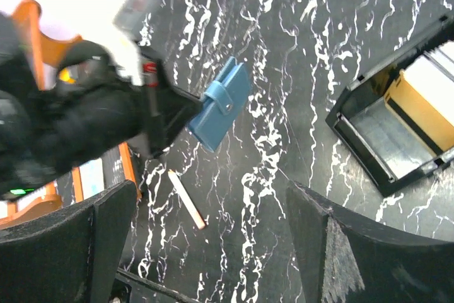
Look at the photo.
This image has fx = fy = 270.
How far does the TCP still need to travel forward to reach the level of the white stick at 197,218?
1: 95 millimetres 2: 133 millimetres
2
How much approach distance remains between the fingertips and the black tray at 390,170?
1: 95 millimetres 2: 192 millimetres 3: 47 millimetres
1
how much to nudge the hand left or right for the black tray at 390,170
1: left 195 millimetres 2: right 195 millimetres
2
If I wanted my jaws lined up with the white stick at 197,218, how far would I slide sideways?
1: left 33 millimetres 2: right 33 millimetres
1
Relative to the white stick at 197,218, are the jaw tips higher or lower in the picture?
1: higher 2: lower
1
